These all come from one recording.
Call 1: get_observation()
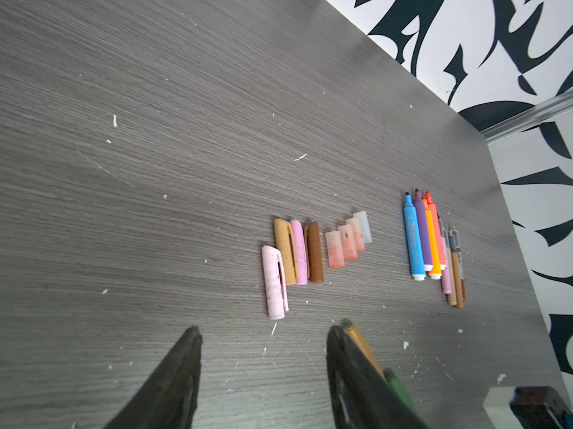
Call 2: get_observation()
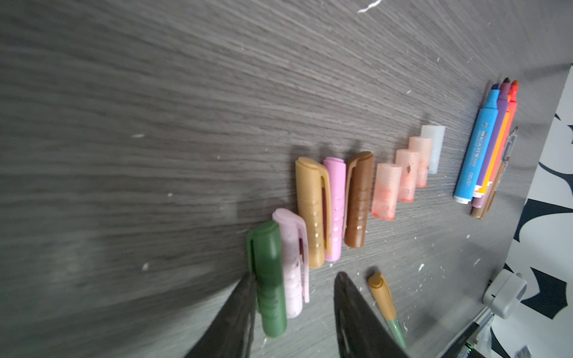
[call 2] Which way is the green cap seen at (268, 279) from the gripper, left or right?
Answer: Left.
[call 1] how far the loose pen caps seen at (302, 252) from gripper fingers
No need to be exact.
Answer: 14 cm.
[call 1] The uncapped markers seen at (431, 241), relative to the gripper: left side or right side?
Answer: Right.
